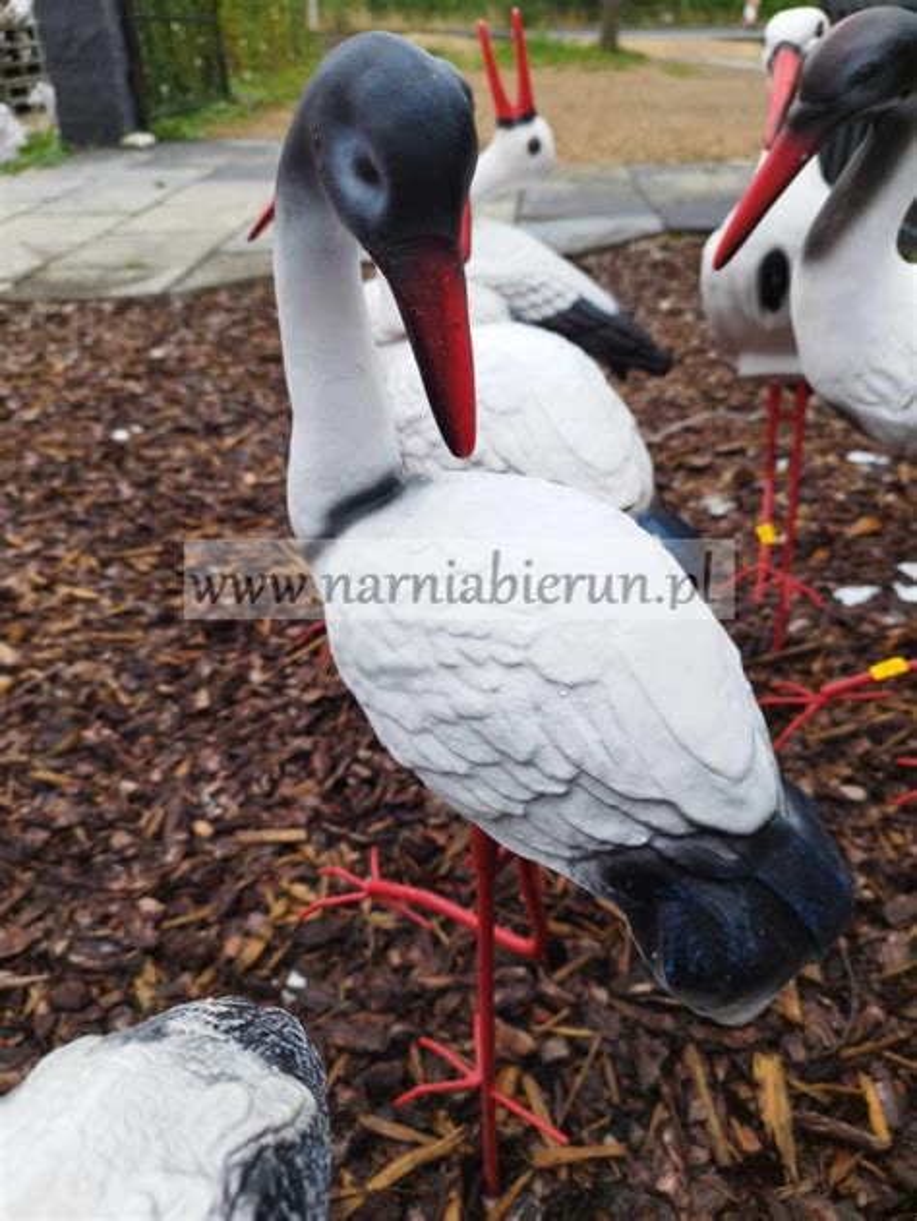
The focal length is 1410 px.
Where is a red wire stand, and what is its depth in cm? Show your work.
Pixel: (486, 970)
Endpoints: (474, 827), (498, 1191)
Span in pixels = √((498 − 474)² + (1191 − 827)²) = 365 px
True span ≈ 24.2 cm
Distance = focal length × true span ÷ span in pixels = 1410 × 24.2 ÷ 365 = 93.5 cm
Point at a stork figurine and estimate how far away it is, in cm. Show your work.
Pixel: (523, 684)
Endpoints: (298, 111), (716, 1016)
Span in pixels = √((716 − 298)² + (1016 − 111)²) = 997 px
True span ≈ 50.4 cm
Distance = focal length × true span ÷ span in pixels = 1410 × 50.4 ÷ 997 = 71.3 cm
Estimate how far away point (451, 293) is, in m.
0.702
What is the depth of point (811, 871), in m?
0.717
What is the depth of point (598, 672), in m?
0.705
